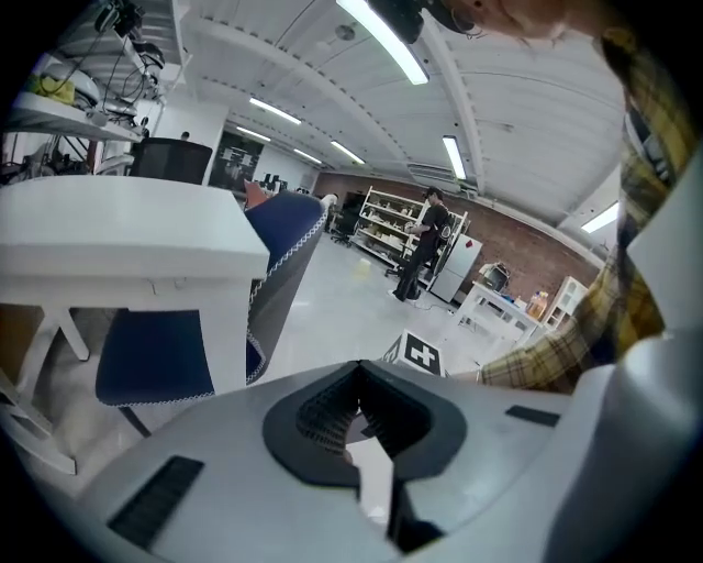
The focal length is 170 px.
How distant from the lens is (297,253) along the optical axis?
235mm

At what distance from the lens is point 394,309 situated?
2110mm

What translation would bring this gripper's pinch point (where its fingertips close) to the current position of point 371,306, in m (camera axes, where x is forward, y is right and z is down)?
(1.810, 0.188, 0.251)

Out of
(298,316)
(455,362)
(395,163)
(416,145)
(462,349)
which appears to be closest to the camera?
(298,316)

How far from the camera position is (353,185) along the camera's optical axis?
5.594m

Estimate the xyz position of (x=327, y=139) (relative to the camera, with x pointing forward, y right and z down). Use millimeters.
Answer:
(3922, -790, -4098)

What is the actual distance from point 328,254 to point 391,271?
140.0cm

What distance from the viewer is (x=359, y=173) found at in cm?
530.0

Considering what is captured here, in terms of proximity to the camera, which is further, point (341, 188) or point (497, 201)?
point (341, 188)

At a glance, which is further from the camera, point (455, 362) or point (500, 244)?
point (500, 244)

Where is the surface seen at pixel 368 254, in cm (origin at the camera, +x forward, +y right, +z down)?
(486.3, 39.7, -76.5)

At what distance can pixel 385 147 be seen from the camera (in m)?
3.530

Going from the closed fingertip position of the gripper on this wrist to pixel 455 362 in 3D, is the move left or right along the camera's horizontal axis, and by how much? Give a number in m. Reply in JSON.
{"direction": "right", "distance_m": 1.034}

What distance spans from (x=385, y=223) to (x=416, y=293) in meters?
2.685

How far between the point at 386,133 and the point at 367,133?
1.598ft

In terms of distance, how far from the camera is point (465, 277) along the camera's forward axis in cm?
330.4

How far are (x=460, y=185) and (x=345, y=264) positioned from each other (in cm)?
339.8

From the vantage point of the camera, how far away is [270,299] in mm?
216

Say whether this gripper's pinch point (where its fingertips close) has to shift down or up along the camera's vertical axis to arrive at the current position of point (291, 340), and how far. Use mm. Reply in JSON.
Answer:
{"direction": "down", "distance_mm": 324}

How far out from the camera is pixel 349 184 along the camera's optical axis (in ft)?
18.588

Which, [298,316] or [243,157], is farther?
[243,157]

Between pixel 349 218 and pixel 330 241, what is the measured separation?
3.643 ft

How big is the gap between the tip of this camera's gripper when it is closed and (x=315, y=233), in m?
0.213

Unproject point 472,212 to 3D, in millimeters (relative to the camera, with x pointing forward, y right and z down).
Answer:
(3487, 2954, -1698)

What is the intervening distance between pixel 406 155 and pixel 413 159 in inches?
8.51

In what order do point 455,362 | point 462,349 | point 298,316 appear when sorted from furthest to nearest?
point 462,349
point 455,362
point 298,316

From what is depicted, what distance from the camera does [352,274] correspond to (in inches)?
106.61
